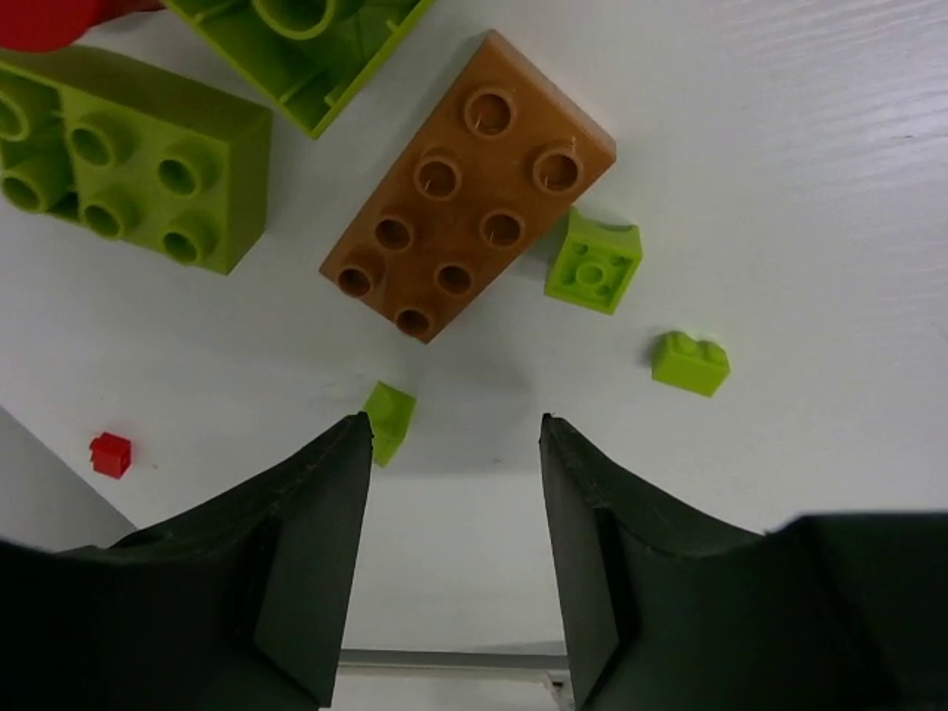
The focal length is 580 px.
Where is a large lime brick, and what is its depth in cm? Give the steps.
Location: (126, 156)
Opposite edges: (100, 234), (156, 69)
Size in the image = sqrt((156 - 100)^2 + (234 - 69)^2) = 174 px
Actual size ≈ 3.5 cm
Depth = focal length * actual size / size in the image = 580 * 3.5 / 174 = 11.7 cm
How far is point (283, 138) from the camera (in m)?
0.124
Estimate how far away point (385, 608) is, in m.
0.267
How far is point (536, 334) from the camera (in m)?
0.148
